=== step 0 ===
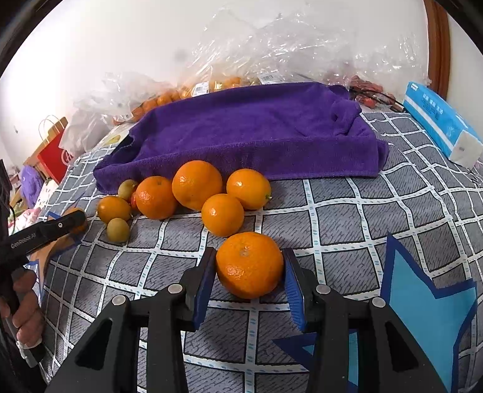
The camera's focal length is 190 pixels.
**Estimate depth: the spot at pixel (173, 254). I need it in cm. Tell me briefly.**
13.9cm.

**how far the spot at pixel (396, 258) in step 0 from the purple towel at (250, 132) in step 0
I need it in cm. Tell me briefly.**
I'd say 21.2cm.

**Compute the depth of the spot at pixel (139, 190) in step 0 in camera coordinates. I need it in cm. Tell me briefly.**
About 15.5cm from the camera.

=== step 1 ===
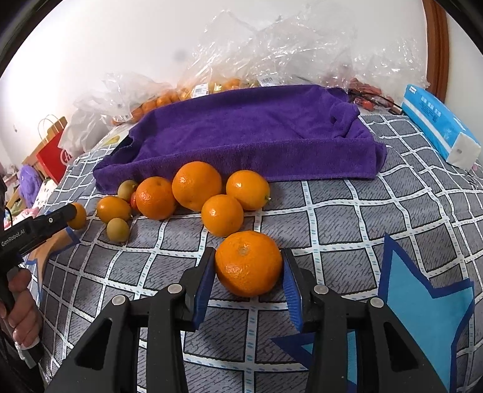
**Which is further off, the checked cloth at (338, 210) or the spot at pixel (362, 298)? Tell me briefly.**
The checked cloth at (338, 210) is further.

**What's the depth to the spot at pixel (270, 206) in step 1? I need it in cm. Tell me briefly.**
It's 15.9cm away.

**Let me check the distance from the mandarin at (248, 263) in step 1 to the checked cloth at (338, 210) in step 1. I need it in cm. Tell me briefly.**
About 9.0cm apart.

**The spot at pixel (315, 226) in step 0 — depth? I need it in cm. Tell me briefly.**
Looks like 13.1cm.

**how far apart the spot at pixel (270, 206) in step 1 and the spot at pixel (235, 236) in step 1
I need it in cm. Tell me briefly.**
My estimate is 5.8cm.

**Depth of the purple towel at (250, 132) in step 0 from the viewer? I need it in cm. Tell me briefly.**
I'd say 23.7cm.

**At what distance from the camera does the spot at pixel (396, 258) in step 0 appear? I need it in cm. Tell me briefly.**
The spot at pixel (396, 258) in step 0 sits about 9.7cm away.

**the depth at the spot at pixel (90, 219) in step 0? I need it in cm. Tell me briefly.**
Estimated at 19.2cm.

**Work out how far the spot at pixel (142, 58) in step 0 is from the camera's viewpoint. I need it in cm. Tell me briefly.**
Roughly 41.1cm.

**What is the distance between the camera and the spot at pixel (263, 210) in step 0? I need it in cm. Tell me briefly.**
Maybe 15.4cm.

